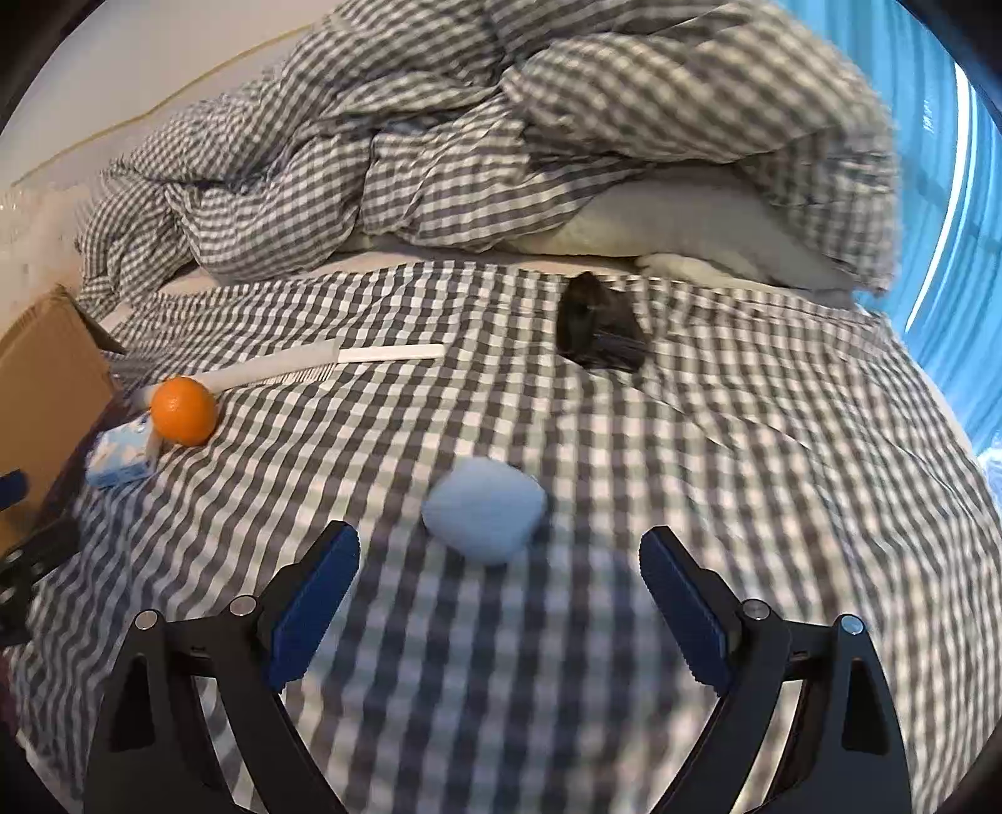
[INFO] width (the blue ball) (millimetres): 49
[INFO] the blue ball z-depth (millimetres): 164
